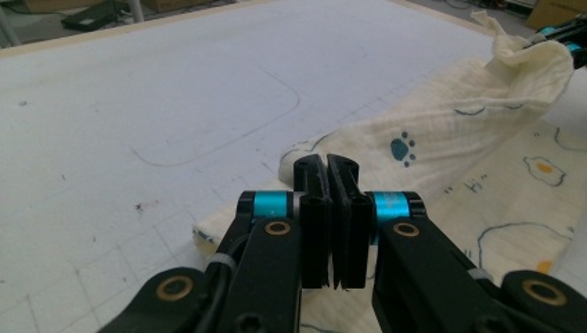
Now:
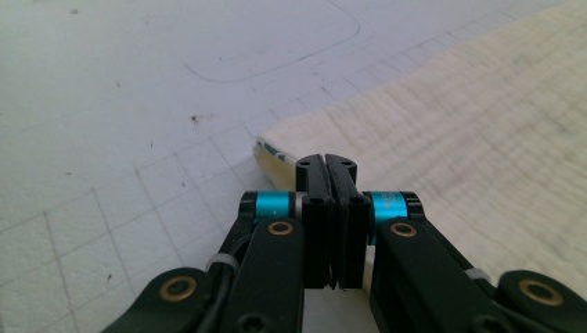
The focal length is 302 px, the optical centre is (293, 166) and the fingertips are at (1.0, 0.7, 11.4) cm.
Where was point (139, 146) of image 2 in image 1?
[81, 242]
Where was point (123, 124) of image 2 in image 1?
[66, 219]
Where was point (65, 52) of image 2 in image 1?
[10, 146]
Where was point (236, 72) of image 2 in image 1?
[182, 155]
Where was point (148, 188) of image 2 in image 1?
[88, 287]
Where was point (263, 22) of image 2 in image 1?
[210, 101]
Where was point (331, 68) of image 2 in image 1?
[272, 143]
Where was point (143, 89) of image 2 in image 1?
[89, 180]
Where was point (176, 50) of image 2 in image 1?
[124, 136]
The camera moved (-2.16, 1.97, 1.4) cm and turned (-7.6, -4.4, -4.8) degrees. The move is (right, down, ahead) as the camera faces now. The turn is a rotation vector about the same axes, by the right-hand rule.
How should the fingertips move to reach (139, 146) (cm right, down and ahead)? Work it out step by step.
In image 1: (81, 242)
Lens distortion: small
Corrected for the turn = (81, 242) rotated by (7.6, 4.4, 4.8) degrees = (114, 182)
Parallax in y = 182 - 146 = 36 px
Pixels from centre = 182 - 166 = 16 px
Depth = (focal length * move down - pixels from centre * move ahead) / parallax = (302 * 1.97 - 16 * 1.4) / 36 = (594.94 - 22.4) / 36 = 572.54 / 36 = 15.9 cm
Right of the camera = (x - centre x) * depth / focal length = (139 - 293) * 15.9 / 302 = -8.1 cm
Down from the camera = (y - centre y) * depth / focal length = (146 - 166) * 15.9 / 302 = -1.1 cm
From the fingertips = (right, down, depth) - fingertips = (-8.1, -1.1, 15.9) - (1.0, 0.7, 11.4) = (-9.1, -1.8, 4.5) cm
Between the fingers? no
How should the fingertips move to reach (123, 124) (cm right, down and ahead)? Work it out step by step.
In image 1: (66, 219)
Lens distortion: small
Corrected for the turn = (66, 219) rotated by (7.6, 4.4, 4.8) degrees = (101, 160)
Parallax in y = 160 - 124 = 36 px
Pixels from centre = 160 - 166 = -6 px
Depth = (focal length * move down - pixels from centre * move ahead) / parallax = (302 * 1.97 - (-6) * 1.4) / 36 = (594.94 - (-8.4)) / 36 = 603.34 / 36 = 16.8 cm
Right of the camera = (x - centre x) * depth / focal length = (123 - 293) * 16.8 / 302 = -9.5 cm
Down from the camera = (y - centre y) * depth / focal length = (124 - 166) * 16.8 / 302 = -2.3 cm
From the fingertips = (right, down, depth) - fingertips = (-9.5, -2.3, 16.8) - (1.0, 0.7, 11.4) = (-10.5, -3.0, 5.4) cm
Between the fingers? no
